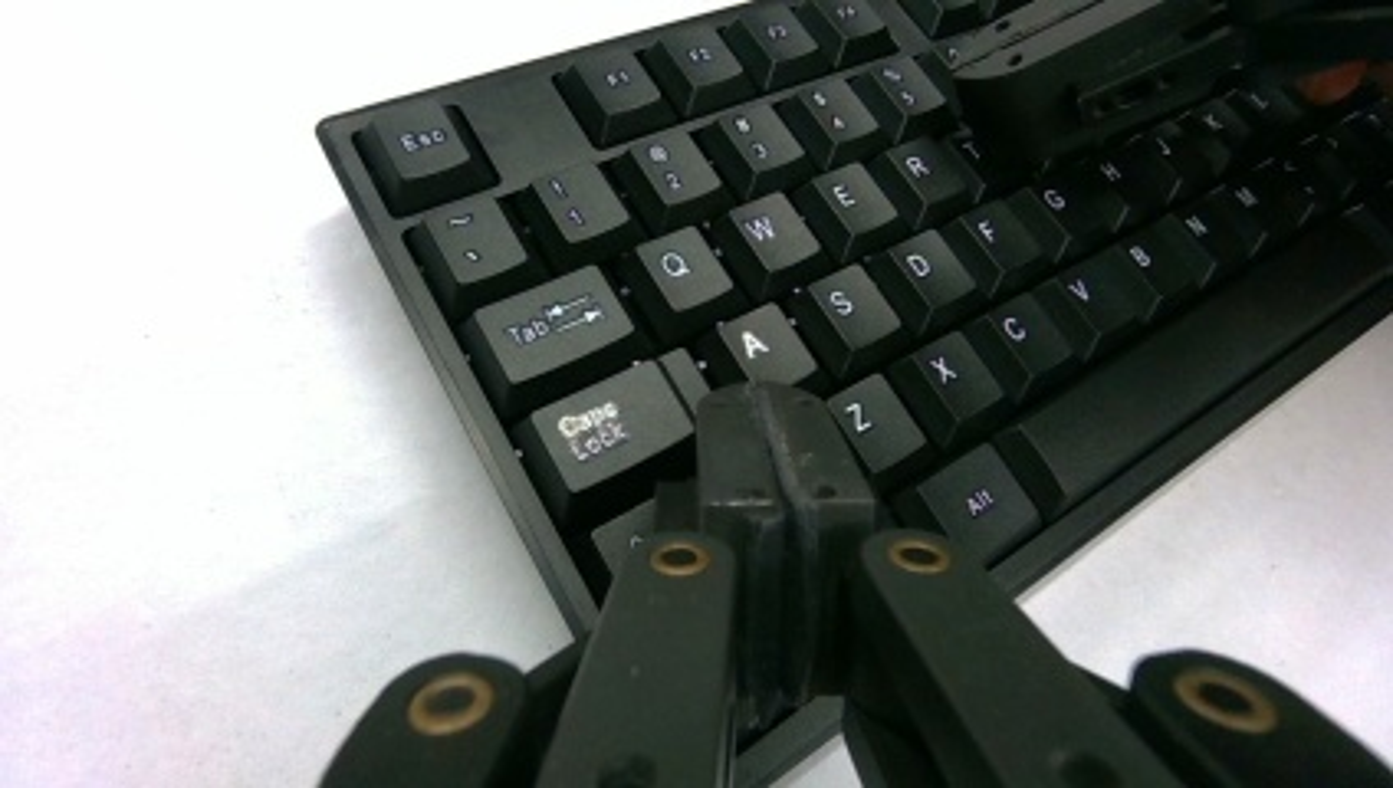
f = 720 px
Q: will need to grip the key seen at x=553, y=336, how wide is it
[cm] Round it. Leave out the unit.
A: 2
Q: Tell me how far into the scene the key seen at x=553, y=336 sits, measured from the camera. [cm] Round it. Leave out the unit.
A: 11
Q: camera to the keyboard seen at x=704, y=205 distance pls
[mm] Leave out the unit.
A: 128
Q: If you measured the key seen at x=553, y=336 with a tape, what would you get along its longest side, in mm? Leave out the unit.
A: 25
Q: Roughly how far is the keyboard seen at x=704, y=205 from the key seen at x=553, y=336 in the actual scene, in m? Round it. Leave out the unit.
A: 0.04
